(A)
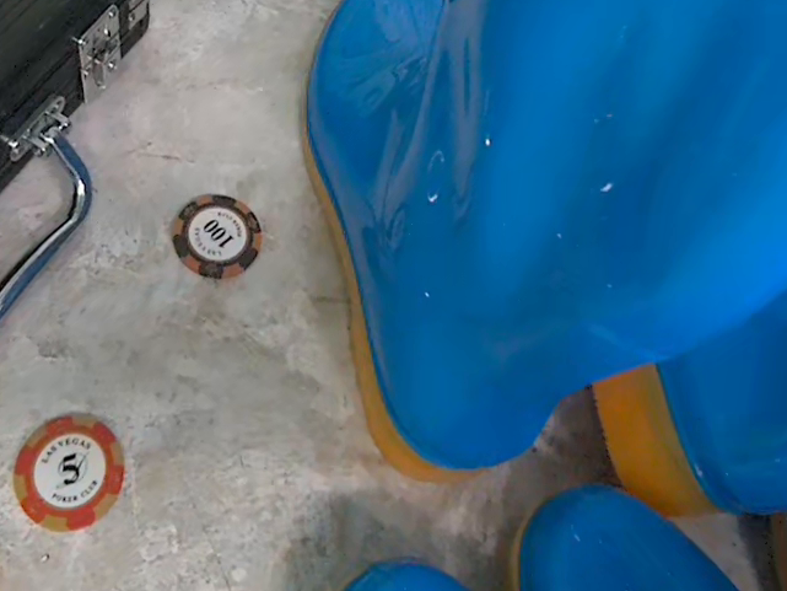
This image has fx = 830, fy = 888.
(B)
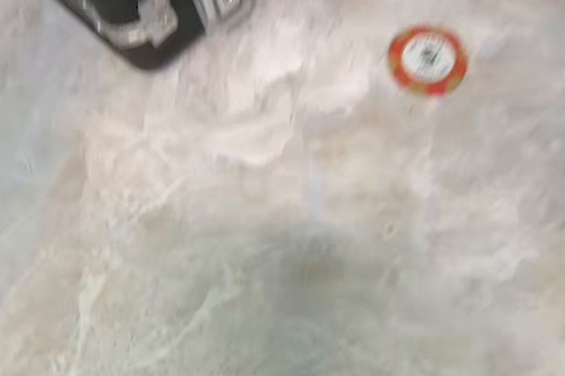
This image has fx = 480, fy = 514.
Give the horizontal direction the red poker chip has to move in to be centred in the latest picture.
left
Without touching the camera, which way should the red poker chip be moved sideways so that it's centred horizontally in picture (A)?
right
